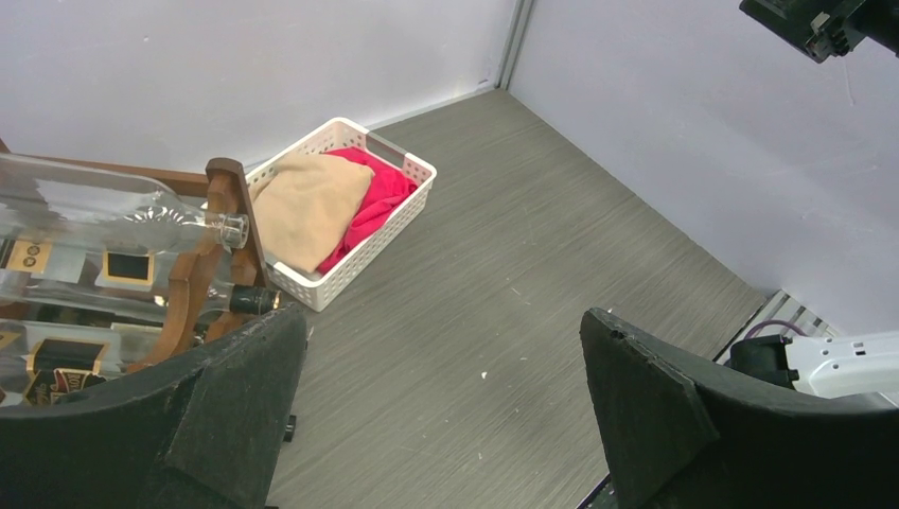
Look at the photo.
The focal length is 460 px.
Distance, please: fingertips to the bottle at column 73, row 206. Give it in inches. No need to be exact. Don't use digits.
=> fifteen inches
